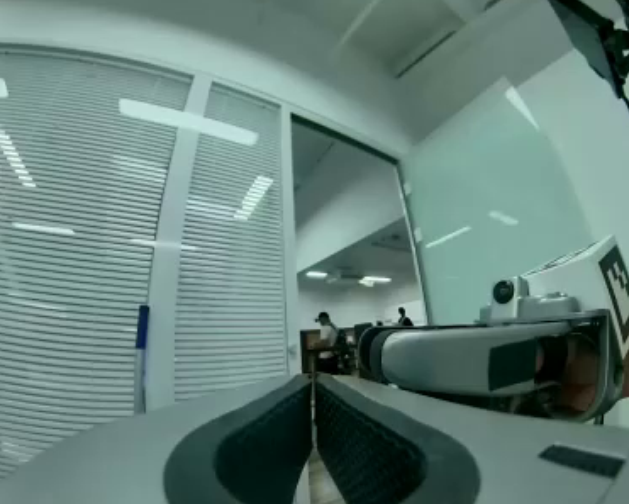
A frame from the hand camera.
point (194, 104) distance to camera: 102 cm.
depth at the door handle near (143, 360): 67 cm.
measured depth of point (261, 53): 140 cm.
